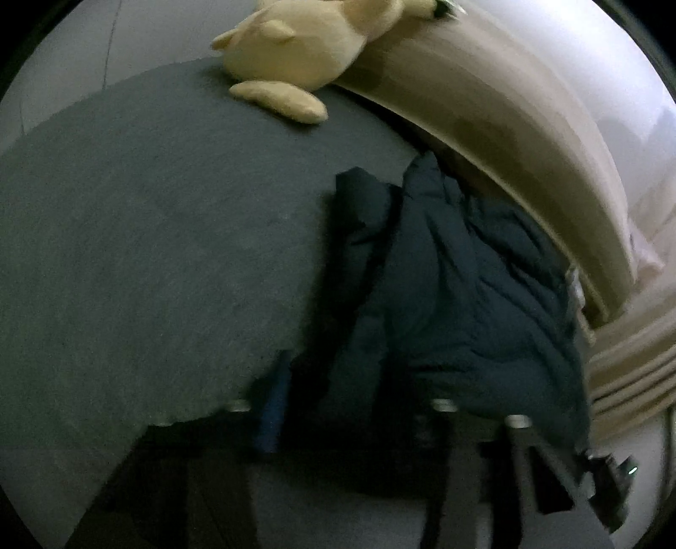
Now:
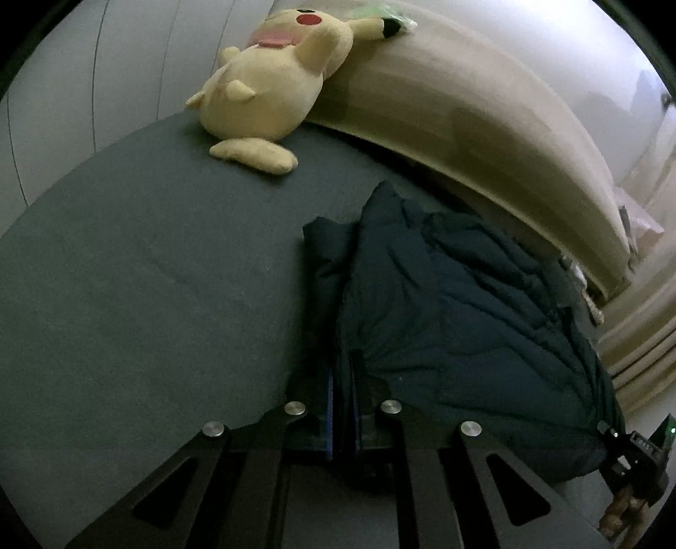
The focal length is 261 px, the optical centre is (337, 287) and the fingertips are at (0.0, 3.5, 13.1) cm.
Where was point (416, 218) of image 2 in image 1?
[453, 197]
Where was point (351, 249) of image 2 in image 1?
[391, 214]
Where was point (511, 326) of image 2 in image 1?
[541, 326]
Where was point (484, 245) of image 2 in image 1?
[519, 238]
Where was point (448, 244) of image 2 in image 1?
[483, 230]
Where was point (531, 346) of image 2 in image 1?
[553, 350]
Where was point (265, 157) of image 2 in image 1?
[294, 101]
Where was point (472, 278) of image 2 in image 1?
[507, 270]
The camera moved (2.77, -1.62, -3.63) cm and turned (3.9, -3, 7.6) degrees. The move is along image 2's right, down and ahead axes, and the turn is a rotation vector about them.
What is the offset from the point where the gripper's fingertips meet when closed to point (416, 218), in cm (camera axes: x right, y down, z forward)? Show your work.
In image 1: (453, 197)
Lens distortion: too large to triangulate
Depth ≈ 27.1 cm
Right of the camera ≈ 8.6 cm
Down from the camera ≈ -7.6 cm
From the fingertips = (right, down, depth) − fingertips = (8.6, -7.6, 27.1) − (0.0, 3.5, 13.1) = (8.6, -11.1, 14.0) cm
If I closed now, would that point be between the fingertips? no
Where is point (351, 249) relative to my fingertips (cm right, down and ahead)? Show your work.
In image 1: (391, 214)
Lens distortion: small
With the camera's turn undone = (391, 214) rotated by (-3.9, 3, -7.6) degrees = (395, 225)
Disparity in x = 395 − 351 = 44 px
Pixels from centre = 395 − 337 = 58 px
Depth = (focal length × move right − pixels from centre × move ahead) / disparity = (261 × 2.77 − 58 × (-3.63)) / 44 = (722.97 − (-210.54)) / 44 = 933.51 / 44 = 21.2 cm
Right of the camera = (x − centre x) × depth / focal length = (351 − 337) × 21.2 / 261 = 1.1 cm
Down from the camera = (y − centre y) × depth / focal length = (249 − 287) × 21.2 / 261 = -3.1 cm
From the fingertips = (right, down, depth) − fingertips = (1.1, -3.1, 21.2) − (0.0, 3.5, 13.1) = (1.1, -6.6, 8.1) cm
If I closed now, would that point be between the fingertips? no
